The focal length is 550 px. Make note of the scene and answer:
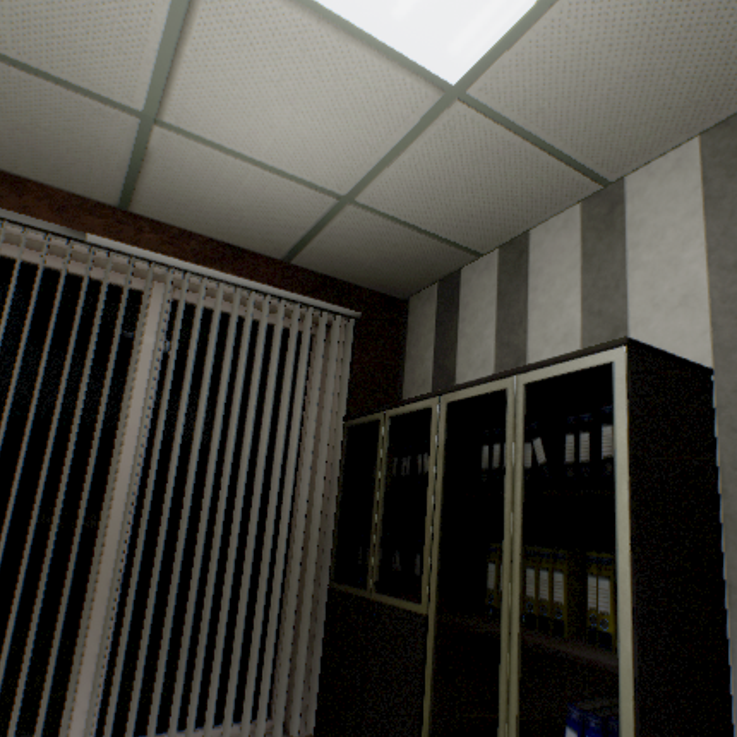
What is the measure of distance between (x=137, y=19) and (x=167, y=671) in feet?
10.7

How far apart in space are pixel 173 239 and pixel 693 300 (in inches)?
119

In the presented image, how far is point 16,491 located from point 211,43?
2.26 metres

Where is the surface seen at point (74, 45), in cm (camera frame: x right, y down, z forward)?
(-111, -124, 236)

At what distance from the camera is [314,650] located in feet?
11.3

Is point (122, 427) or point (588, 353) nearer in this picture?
point (588, 353)

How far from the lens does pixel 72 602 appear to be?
10.5 ft

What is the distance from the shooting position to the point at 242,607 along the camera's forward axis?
10.8ft

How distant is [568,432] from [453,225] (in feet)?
5.21

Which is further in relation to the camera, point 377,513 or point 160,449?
point 160,449

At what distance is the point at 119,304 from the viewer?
3.64 m

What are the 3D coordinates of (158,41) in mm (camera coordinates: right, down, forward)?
(-776, -1235, 2281)

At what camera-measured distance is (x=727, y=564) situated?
182 centimetres

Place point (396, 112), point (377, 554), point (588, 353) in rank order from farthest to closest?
point (377, 554), point (396, 112), point (588, 353)

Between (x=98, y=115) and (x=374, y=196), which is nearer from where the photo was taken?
(x=98, y=115)

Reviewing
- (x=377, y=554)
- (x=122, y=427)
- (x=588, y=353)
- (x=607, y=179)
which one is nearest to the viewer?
(x=588, y=353)

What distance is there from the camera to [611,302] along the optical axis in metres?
2.56

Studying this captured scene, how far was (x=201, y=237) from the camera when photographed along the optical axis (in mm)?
3776

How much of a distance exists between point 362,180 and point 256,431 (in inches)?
71.9

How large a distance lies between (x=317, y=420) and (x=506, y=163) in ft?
7.19

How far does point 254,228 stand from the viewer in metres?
3.58

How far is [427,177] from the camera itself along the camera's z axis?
9.35 feet

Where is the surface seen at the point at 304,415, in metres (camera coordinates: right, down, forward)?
(-0.44, 0.35, 4.04)
